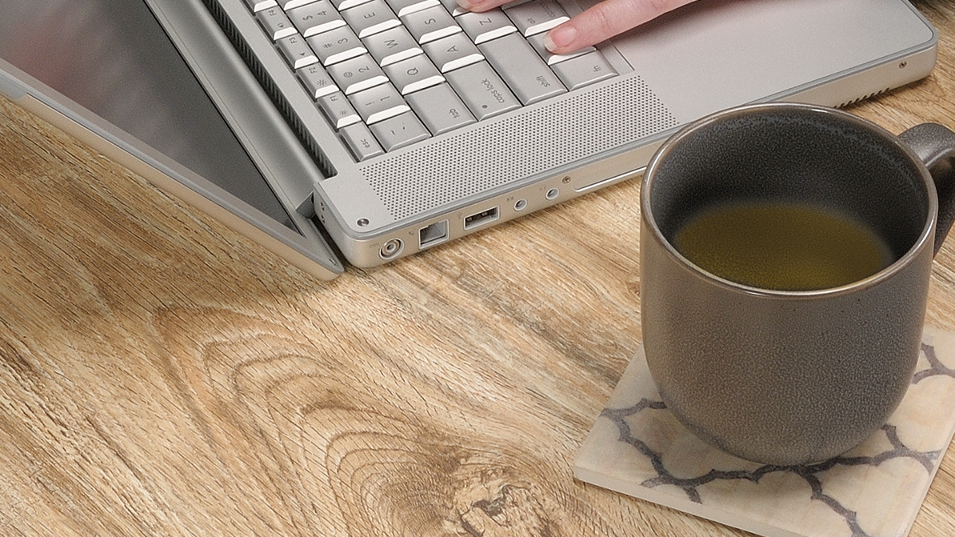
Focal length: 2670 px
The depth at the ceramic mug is 71.8 cm.
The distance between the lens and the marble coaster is 76.9 cm.
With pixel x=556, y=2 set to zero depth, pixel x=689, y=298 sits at -17.4 cm.
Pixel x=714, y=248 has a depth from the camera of 75.6 cm.
